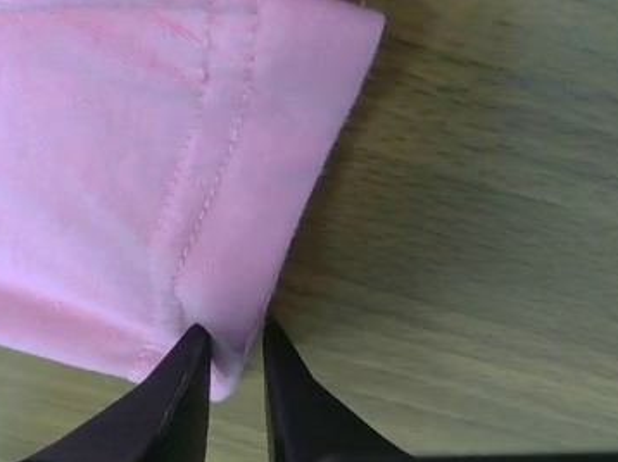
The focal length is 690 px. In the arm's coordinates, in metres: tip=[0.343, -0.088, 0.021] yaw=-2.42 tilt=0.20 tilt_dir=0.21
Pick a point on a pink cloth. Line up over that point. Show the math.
Pink cloth: pixel (12, 118)
Where the gripper would land: (236, 339)
Offset right in the image ≈ -0.035 m
Offset up in the image ≈ 0.056 m
Image right, in the arm's axes = (cos(yaw), sin(yaw)) = (cos(-2.42), sin(-2.42)) = (-0.751, -0.661)
Image up, in the arm's axes = (-sin(yaw), cos(yaw)) = (0.661, -0.751)
Move = offset right × image right + offset up × image up = -0.035 × (-0.751, -0.661) + 0.056 × (0.661, -0.751) = (0.063, -0.019) m
Target = tip + move = (0.343, -0.088) + (0.063, -0.019) = (0.406, -0.107) m
Length of the move = √(0.063² + (-0.019)²) = 0.066 m
Lined up before the move (within 0.02 m)? 0.066 ≥ 0.02, so no
